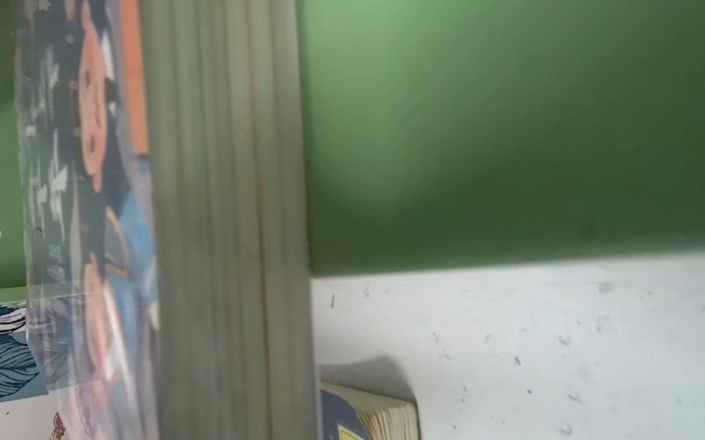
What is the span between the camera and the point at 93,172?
0.09 m

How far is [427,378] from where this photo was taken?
23.6 centimetres

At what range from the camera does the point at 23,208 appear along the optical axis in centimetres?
25.8

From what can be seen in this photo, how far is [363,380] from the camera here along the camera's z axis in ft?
0.88

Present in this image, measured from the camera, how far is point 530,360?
0.657ft

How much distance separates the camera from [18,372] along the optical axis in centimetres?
57.4

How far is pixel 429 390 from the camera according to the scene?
0.23 m

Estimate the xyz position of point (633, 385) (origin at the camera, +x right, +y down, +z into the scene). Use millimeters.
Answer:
(81, 47, 176)

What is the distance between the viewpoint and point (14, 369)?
1.872ft

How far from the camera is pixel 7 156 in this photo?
0.871 ft

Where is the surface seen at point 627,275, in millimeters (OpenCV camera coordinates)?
(79, 16, 176)

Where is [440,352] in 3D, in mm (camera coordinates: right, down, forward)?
(34, 54, 230)
